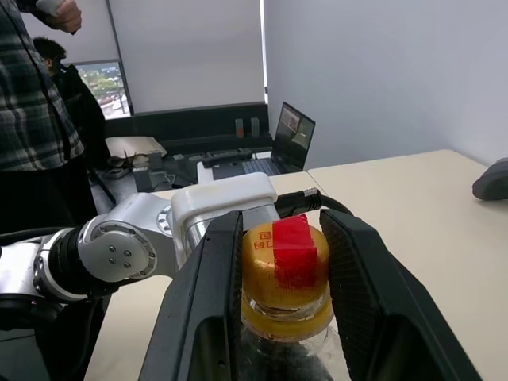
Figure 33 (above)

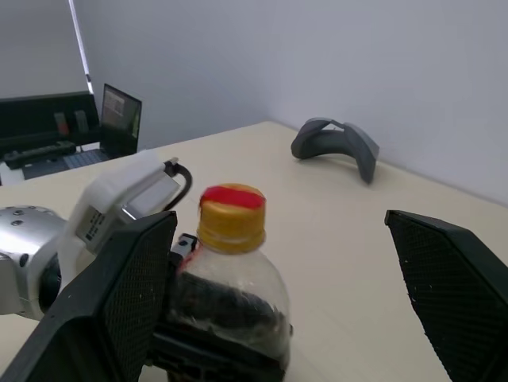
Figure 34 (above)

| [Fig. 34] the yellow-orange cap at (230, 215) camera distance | 124 millimeters |
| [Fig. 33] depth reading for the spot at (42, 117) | 784 millimeters |
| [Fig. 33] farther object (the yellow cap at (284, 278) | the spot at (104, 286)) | the spot at (104, 286) |
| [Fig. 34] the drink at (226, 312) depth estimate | 135 millimeters |
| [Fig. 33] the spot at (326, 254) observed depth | 85 millimeters |
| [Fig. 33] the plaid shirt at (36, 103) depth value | 769 millimeters |
